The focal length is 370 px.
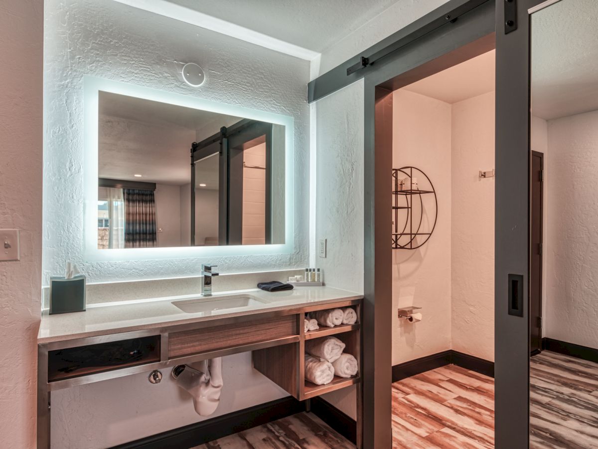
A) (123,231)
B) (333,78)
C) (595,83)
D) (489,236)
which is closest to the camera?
(595,83)

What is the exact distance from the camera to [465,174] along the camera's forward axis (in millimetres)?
3316

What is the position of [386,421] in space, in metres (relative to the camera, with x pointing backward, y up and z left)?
(-2.11, -1.13, -0.50)

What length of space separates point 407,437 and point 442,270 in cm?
157

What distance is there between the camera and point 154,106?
2.09 m

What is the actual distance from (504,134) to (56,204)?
2.03m

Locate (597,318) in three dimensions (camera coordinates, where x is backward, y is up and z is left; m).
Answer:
(-1.25, -0.32, -1.01)

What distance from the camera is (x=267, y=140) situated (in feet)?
8.19

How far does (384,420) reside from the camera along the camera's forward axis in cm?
210

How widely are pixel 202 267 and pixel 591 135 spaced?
1.89m

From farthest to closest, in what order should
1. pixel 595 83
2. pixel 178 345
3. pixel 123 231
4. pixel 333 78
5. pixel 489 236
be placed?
1. pixel 489 236
2. pixel 333 78
3. pixel 123 231
4. pixel 178 345
5. pixel 595 83

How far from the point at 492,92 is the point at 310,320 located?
98.5 inches

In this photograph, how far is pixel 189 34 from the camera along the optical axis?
2172mm

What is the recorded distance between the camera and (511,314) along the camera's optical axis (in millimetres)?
1404

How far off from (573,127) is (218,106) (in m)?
1.81

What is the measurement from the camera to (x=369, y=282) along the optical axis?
2105 millimetres

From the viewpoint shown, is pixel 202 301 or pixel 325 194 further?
pixel 325 194

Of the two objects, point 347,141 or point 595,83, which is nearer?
point 595,83

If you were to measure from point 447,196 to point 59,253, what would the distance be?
9.94 ft

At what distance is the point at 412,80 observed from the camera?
1.98 meters

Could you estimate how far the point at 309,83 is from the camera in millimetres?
2639

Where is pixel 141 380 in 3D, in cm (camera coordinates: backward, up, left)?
(-200, -84, 85)

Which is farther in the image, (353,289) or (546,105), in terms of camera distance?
(353,289)
